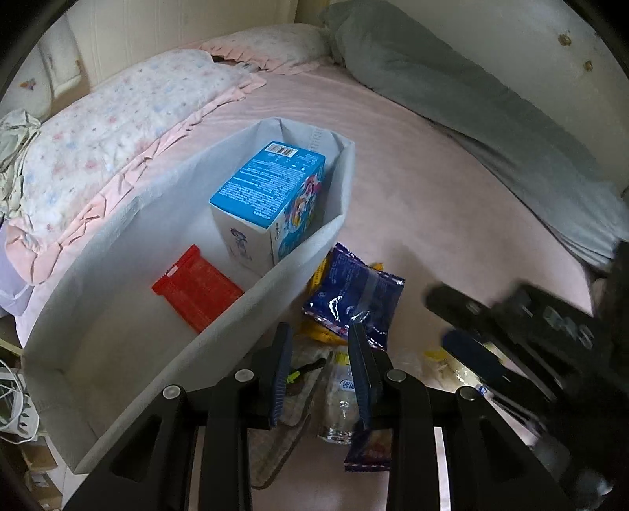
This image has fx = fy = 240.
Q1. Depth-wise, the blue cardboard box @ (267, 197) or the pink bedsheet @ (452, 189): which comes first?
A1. The blue cardboard box

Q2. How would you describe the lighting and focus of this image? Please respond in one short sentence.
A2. The scene is softly lit and mostly in clear focus, with dark edges at the corners.

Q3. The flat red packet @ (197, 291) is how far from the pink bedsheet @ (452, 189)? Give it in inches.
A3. 17.1 inches

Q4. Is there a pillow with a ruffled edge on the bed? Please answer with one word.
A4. Yes

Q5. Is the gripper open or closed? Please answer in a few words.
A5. The gripper is open.

